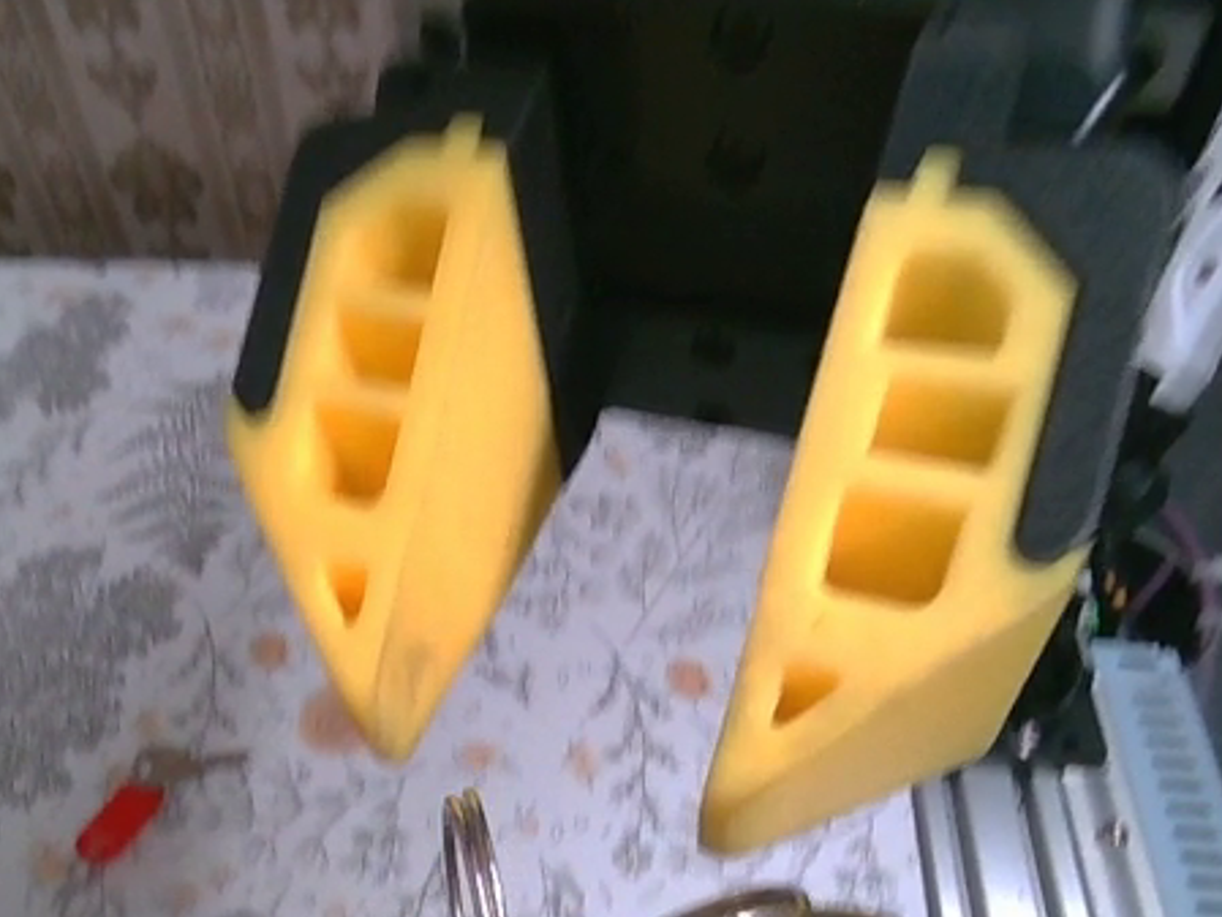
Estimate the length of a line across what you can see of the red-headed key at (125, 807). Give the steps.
Actual span ≈ 6.5 cm
Endpoints: (76, 846), (194, 754)
Span in the image = √((194 − 76)² + (846 − 754)²) = 150 px
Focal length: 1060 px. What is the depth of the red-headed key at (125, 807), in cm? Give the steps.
Distance from the camera = focal length × actual span / span in the image = 1060 × 6.5 / 150 = 45.9 cm
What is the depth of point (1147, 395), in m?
0.376
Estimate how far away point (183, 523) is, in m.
0.576
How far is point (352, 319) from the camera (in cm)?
11.6
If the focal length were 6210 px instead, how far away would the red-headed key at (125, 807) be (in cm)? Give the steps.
Distance from the camera = focal length × actual span / span in the image = 6210 × 6.5 / 150 = 269.1 cm
